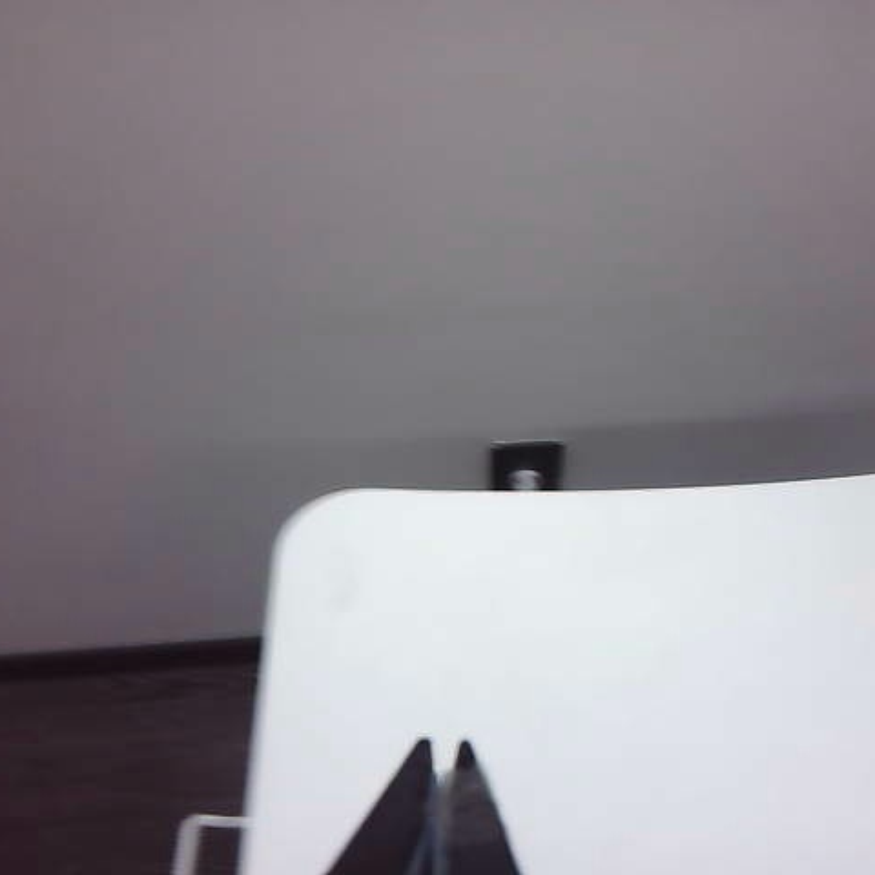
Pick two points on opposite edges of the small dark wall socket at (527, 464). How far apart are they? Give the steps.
Real size ≈ 8.4 cm
Opposite edges: (491, 464), (562, 464)
Size in pixels = 562 - 491 = 71 px
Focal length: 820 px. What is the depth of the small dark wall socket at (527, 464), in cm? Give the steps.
Distance from the camera = focal length × real size / size in pixels = 820 × 8.4 / 71 = 97.0 cm
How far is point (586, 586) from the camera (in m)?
0.47
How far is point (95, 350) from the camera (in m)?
0.80
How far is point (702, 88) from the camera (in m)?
0.68
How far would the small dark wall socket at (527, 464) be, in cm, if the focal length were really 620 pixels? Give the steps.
Distance from the camera = focal length × real size / size in pixels = 620 × 8.4 / 71 = 73.4 cm
